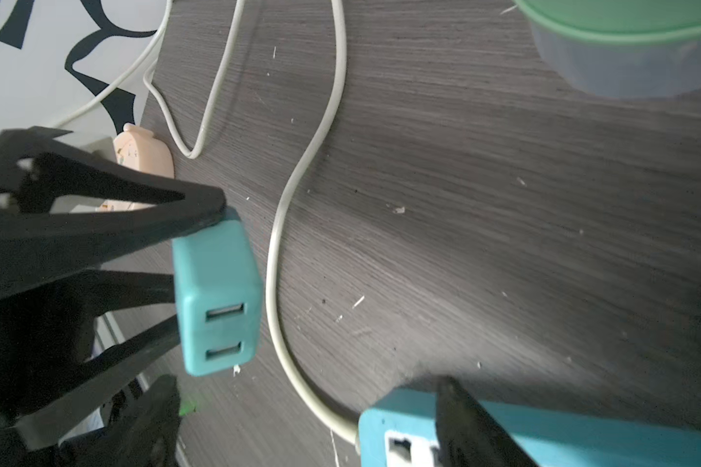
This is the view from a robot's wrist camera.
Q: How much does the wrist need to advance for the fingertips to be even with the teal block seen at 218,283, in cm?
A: Roughly 2.2 cm.
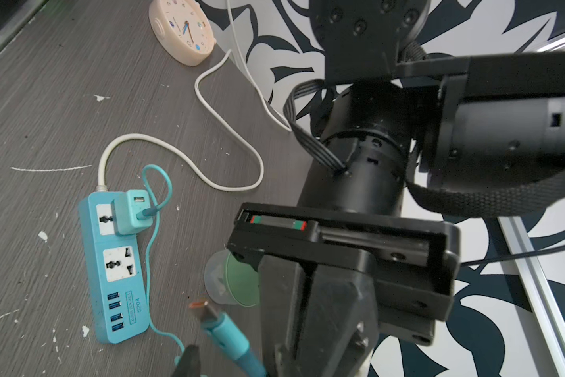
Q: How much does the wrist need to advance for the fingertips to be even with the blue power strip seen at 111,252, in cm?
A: Roughly 18.7 cm.
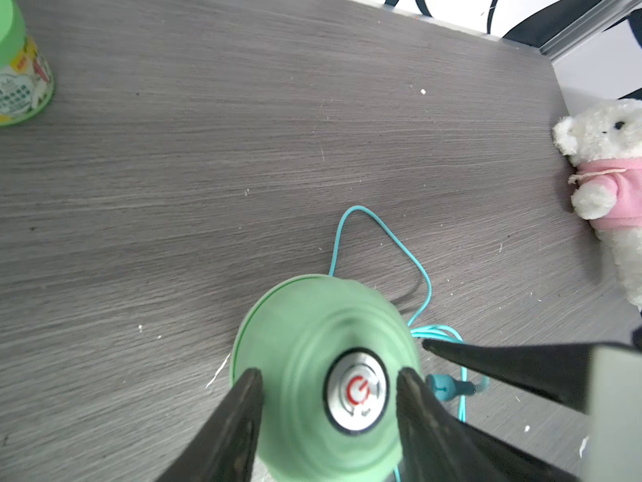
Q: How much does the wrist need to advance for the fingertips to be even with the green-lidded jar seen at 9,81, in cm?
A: Roughly 10.1 cm.
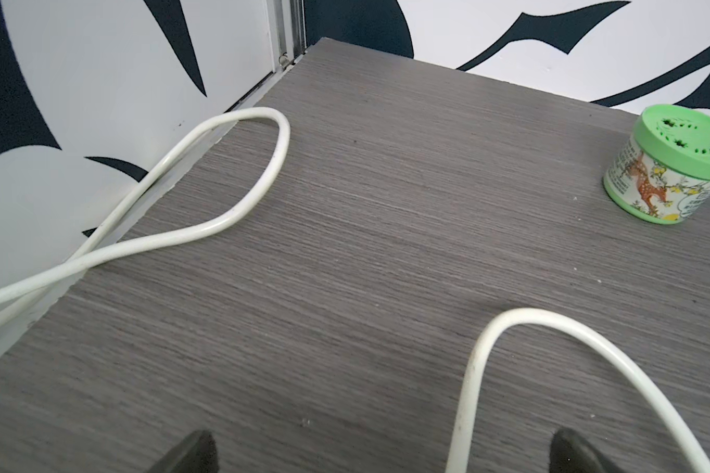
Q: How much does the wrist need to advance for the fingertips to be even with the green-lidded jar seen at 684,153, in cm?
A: Roughly 16.1 cm.
